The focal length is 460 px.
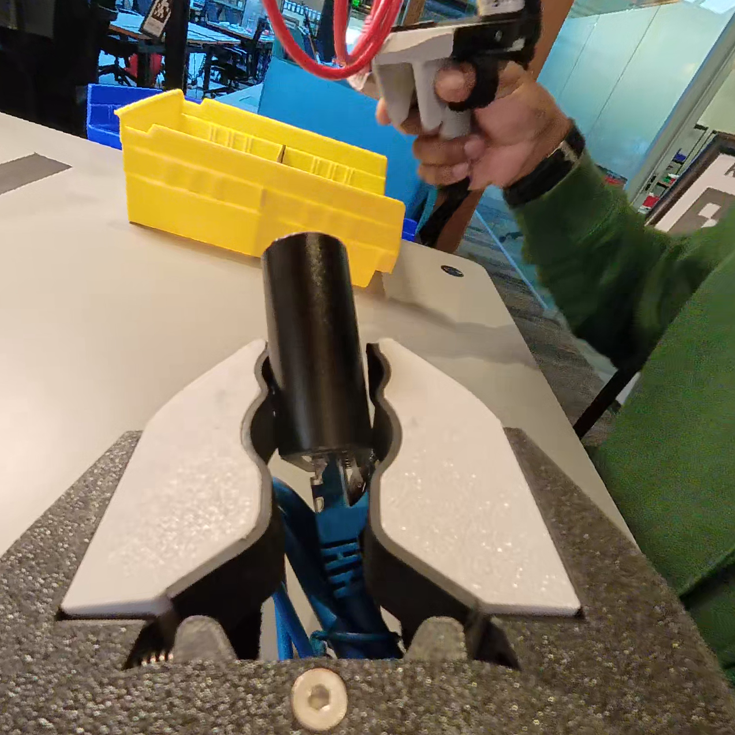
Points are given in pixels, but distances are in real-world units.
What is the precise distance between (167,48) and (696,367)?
159.0 centimetres

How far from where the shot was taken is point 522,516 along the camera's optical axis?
7.7 cm

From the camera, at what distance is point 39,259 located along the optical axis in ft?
1.180

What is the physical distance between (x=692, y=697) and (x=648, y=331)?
473 mm

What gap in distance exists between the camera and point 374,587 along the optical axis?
0.249ft

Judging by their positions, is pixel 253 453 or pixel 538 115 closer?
pixel 253 453

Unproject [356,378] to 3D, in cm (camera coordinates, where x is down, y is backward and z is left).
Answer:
(0.3, -10.6, 0.3)

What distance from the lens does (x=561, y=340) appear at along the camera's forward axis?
2975mm

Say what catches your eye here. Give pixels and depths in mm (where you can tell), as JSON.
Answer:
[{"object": "green sleeve", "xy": [728, 369], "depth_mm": 313}, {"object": "black cylindrical switch", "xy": [308, 303], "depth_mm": 104}, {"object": "yellow bin", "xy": [261, 183], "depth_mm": 448}, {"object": "blue ethernet cord", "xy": [338, 555]}]

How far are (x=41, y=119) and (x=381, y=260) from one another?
221.3cm

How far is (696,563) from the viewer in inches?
11.43

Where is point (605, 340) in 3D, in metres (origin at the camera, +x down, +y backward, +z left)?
(-0.026, -0.508, -0.241)

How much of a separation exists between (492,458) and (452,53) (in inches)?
12.90

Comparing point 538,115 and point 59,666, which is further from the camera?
point 538,115

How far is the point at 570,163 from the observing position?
40.2 cm

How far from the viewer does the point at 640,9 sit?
11.631ft

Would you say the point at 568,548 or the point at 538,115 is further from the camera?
the point at 538,115

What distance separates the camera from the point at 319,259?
10.6cm
